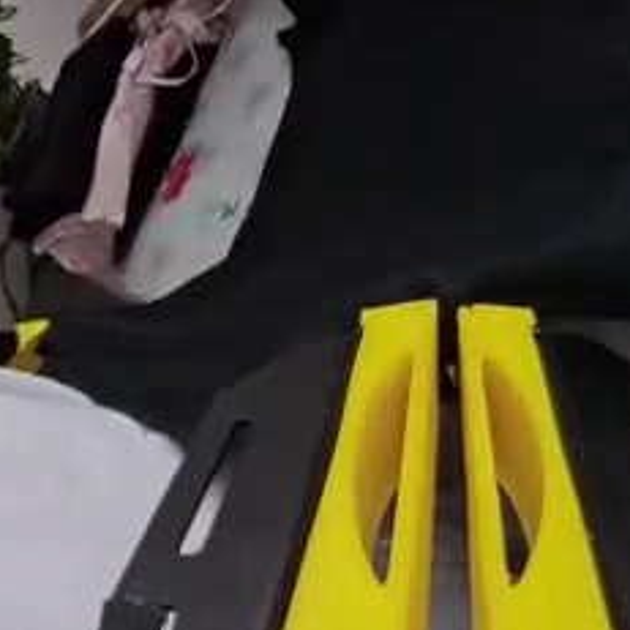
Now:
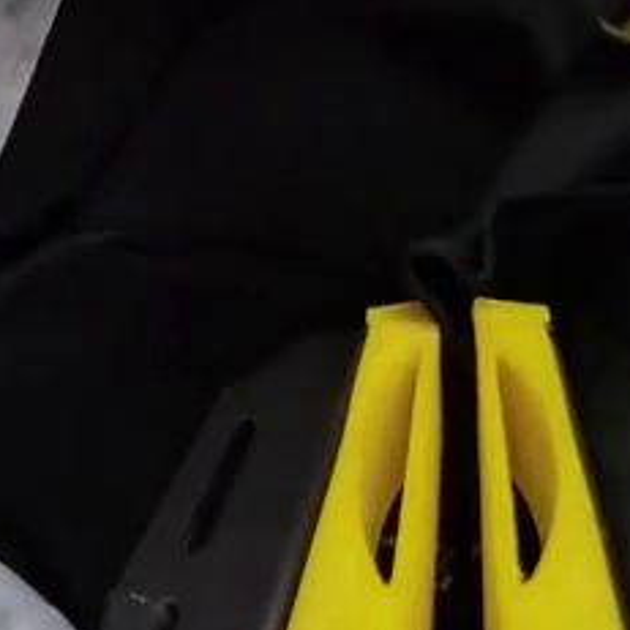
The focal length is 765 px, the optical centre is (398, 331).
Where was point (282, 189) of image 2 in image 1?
[521, 48]
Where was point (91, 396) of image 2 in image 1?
[417, 218]
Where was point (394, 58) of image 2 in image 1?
out of view
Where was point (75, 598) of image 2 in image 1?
hidden
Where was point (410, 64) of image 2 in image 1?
out of view
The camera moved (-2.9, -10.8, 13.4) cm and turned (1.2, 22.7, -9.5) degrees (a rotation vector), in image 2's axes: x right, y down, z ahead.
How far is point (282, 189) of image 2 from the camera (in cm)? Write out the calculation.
Same point in image 1: (521, 48)
Lens distortion: too large to triangulate
Estimated depth ≈ 34.3 cm
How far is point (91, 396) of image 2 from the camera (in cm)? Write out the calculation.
Same point in image 1: (417, 218)
Lens distortion: too large to triangulate
Estimated depth ≈ 34.0 cm
